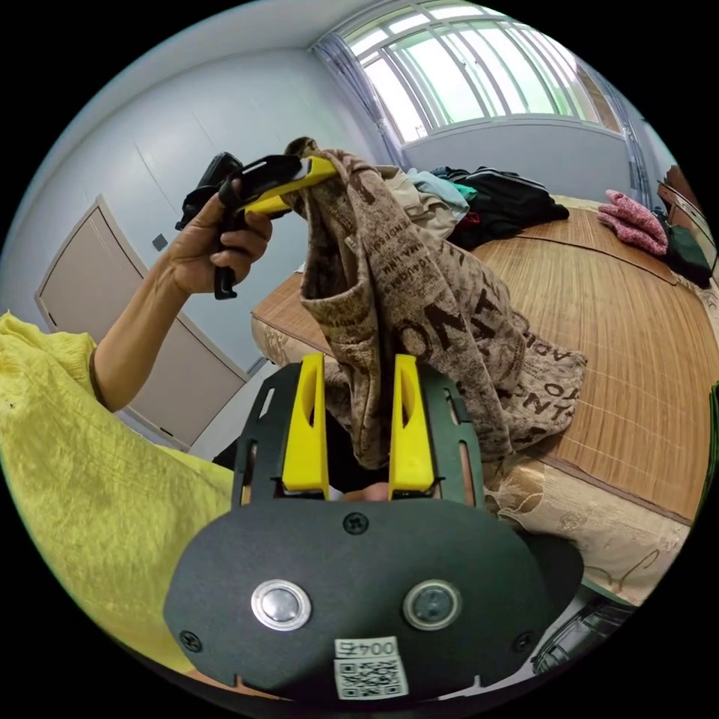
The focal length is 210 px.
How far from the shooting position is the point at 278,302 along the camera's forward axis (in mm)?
972

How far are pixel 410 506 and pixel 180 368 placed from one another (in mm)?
2045

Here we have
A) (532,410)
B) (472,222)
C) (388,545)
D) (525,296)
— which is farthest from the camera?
(472,222)

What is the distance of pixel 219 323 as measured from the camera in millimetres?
1503

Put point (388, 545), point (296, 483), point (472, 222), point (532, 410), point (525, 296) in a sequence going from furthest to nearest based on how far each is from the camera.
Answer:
1. point (472, 222)
2. point (525, 296)
3. point (532, 410)
4. point (296, 483)
5. point (388, 545)

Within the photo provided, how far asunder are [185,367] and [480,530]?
2.06 meters

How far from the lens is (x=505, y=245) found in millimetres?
508

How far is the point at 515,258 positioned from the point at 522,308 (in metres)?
0.24

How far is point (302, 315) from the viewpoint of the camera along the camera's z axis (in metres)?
0.74

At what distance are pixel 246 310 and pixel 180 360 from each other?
2.365ft

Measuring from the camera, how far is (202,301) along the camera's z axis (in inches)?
53.05

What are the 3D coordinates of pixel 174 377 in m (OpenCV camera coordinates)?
(-1.568, 0.095, 1.398)

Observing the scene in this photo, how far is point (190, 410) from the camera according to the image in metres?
1.59

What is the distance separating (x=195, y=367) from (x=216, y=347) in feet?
0.90

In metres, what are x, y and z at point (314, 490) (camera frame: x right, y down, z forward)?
(-0.014, 0.041, 0.061)

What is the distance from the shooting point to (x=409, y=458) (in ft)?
0.22

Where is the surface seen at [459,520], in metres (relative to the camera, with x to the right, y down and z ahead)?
(0.028, 0.042, 0.043)

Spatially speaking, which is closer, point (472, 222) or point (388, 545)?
point (388, 545)

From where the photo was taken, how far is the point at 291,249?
1615 mm

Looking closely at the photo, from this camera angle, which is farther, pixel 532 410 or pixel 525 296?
pixel 525 296

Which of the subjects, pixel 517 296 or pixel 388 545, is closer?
pixel 388 545

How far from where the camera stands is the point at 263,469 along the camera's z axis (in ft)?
0.21

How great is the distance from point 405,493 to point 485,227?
81.2cm
